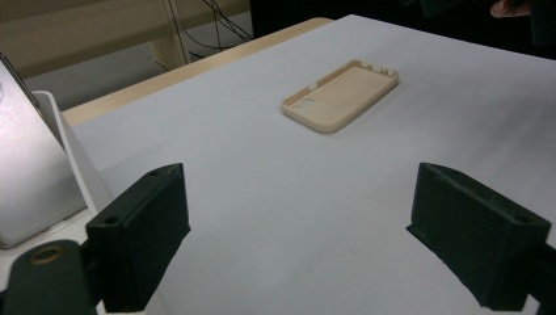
Prompt: Report the depth difference of the case at x=341, y=95 with respect to the spot at x=531, y=175. Report lengths in m. Just the number. Answer "can't see it" if you can't see it.
Response: 0.116

Prompt: What's the z-distance of the spot at x=321, y=239 from the camera? Report lengths in m. Just the number.
Response: 0.226

Prompt: depth from camera for the spot at x=28, y=225
Report lengths in m. Just the number.
Response: 0.239

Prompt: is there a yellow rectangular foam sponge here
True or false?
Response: False

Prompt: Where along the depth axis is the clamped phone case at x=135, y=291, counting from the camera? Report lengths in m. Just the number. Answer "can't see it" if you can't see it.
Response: can't see it

